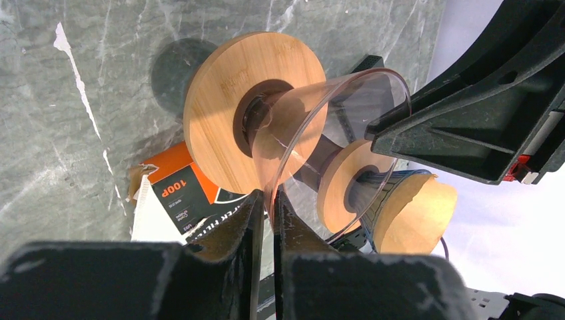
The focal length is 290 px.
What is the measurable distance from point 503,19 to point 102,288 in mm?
230

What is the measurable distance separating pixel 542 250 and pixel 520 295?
0.307 metres

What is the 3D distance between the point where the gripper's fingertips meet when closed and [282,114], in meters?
0.046

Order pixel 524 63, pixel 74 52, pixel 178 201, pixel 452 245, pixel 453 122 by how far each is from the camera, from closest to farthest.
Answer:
pixel 524 63, pixel 453 122, pixel 74 52, pixel 178 201, pixel 452 245

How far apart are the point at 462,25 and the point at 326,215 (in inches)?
22.12

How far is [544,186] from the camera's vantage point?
1.776ft

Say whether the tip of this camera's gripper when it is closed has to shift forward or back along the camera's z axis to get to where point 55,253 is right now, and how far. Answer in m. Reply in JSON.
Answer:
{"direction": "back", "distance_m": 0.116}

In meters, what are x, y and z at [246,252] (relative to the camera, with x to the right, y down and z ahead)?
(-0.009, 0.023, 0.074)

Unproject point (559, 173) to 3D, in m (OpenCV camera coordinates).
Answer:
(0.503, 0.020, 0.516)

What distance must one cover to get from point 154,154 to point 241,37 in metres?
0.191

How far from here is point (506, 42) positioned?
0.166m

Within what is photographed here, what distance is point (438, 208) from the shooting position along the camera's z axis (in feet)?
0.875

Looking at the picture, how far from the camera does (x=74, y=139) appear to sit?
0.869 ft

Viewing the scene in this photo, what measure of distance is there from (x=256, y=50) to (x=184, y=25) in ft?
0.469

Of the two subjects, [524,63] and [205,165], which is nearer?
[524,63]

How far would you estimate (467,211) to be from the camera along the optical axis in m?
0.676

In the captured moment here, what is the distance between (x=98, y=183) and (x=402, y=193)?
294 mm

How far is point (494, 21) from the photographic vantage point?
176mm

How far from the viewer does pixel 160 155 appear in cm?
30.8

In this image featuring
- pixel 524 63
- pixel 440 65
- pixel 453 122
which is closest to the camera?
pixel 524 63

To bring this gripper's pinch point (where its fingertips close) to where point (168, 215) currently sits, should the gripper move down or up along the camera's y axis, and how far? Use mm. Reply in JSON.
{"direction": "down", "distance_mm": 36}

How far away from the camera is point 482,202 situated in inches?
25.32

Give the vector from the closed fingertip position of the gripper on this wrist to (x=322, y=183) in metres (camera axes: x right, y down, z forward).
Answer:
(0.033, -0.003, 0.042)

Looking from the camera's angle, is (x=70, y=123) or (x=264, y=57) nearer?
(x=264, y=57)

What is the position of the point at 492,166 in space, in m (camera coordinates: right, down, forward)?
(0.131, 0.003, 0.177)

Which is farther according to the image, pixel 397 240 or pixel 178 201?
pixel 178 201

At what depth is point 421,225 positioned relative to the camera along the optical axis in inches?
10.41
